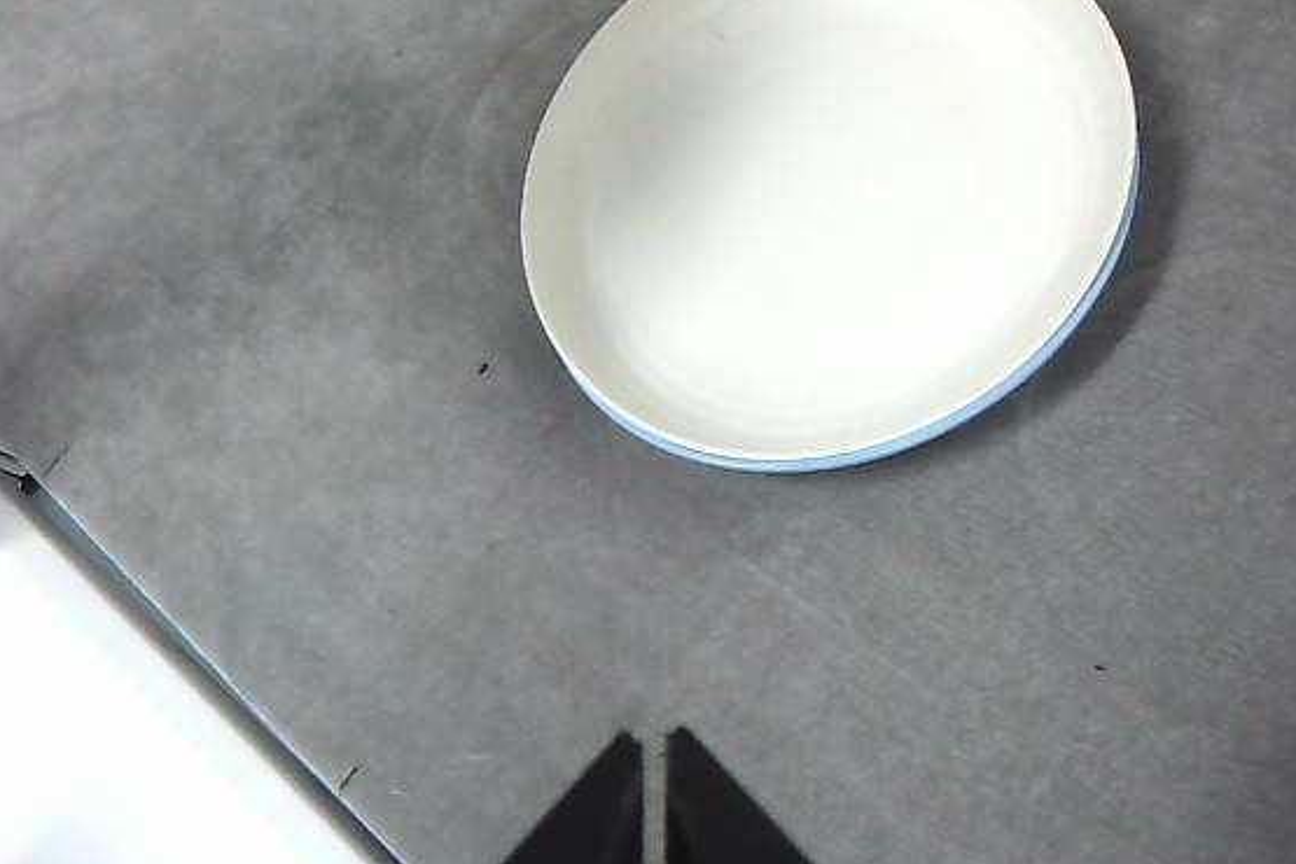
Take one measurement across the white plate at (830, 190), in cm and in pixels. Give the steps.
Physical size ≈ 20.2 cm
Edges: (524, 213), (1131, 213)
Size in the image = 1131 - 524 = 607 px
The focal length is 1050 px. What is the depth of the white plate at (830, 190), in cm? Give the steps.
Depth = focal length · physical size / size in the image = 1050 · 20.2 / 607 = 34.9 cm
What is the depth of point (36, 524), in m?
0.46
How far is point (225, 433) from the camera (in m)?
0.44
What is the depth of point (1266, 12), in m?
0.35
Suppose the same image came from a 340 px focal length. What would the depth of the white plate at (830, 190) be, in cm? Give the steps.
Depth = focal length · physical size / size in the image = 340 · 20.2 / 607 = 11.3 cm
